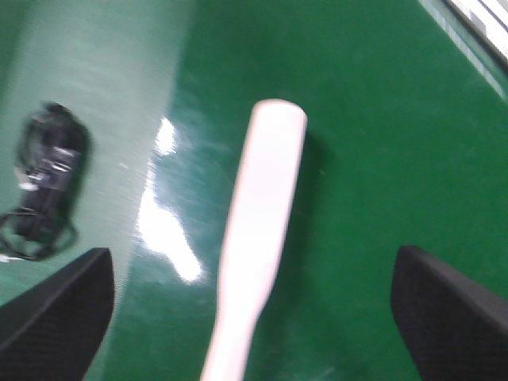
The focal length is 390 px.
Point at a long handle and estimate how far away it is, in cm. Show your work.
Pixel: (263, 192)
Endpoints: (224, 236), (282, 248)
Size in pixels = √((282 - 224)² + (248 - 236)²) = 59 px
Real size ≈ 4.0 cm
Depth = focal length × real size / size in pixels = 390 × 4.0 / 59 = 26.4 cm
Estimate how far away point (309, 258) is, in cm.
31.1
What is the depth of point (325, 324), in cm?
30.0
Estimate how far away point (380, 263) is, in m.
0.305
